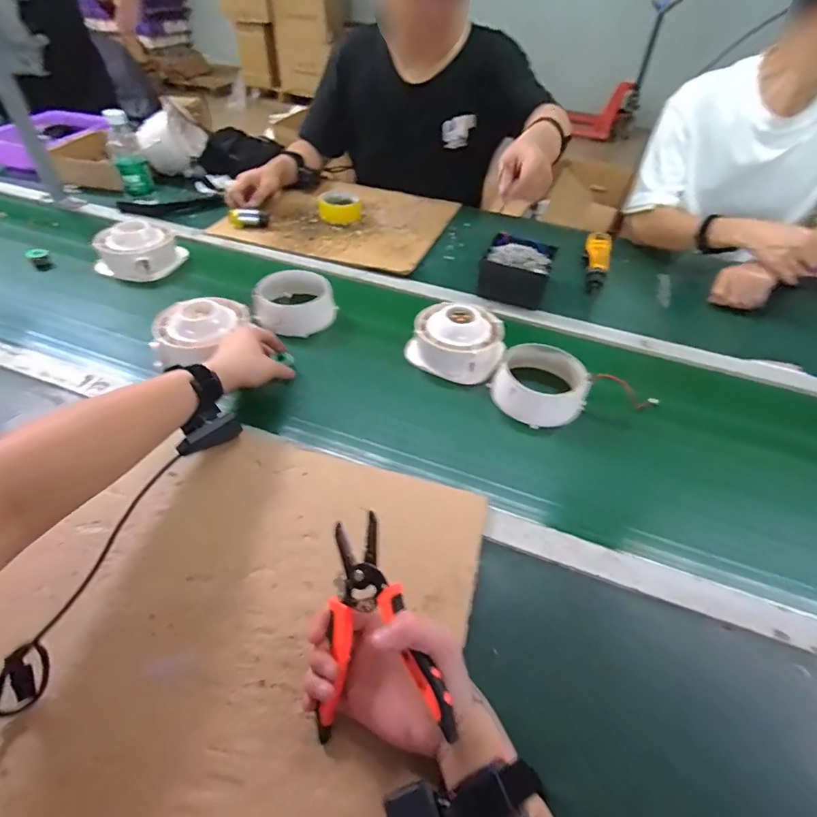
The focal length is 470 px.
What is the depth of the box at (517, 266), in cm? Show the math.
Endpoints: (480, 261), (548, 280)
Actual size ~ 13.1 cm
Size in pixels = sqrt((548 - 480)**2 + (280 - 261)**2) = 71 px
Depth = focal length * actual size / size in pixels = 470 * 13.1 / 71 = 86.7 cm
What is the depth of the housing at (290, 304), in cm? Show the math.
Endpoints: (252, 305), (336, 305)
Actual size ~ 13.9 cm
Size in pixels = 336 - 252 = 84 px
Depth = focal length * actual size / size in pixels = 470 * 13.9 / 84 = 77.8 cm
